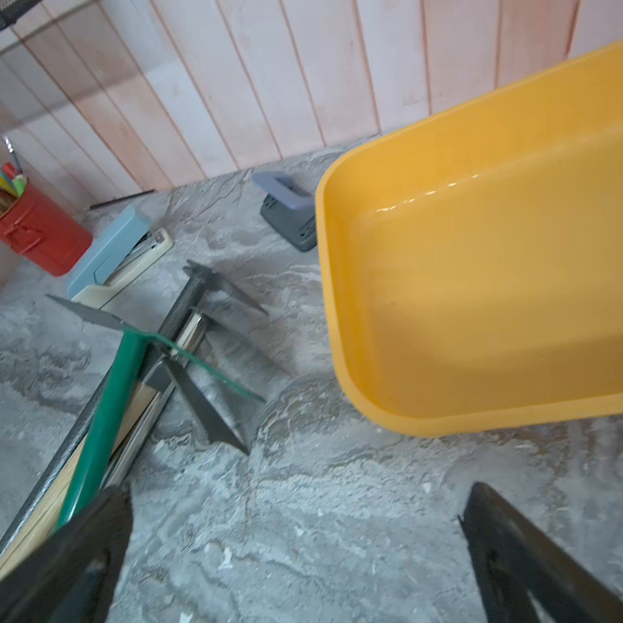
**Question:** tool tip to the green shaft, distance please
1: 89.0 centimeters
2: 25.1 centimeters
3: 47.3 centimeters
4: 13.3 centimeters
**Answer:** 2: 25.1 centimeters

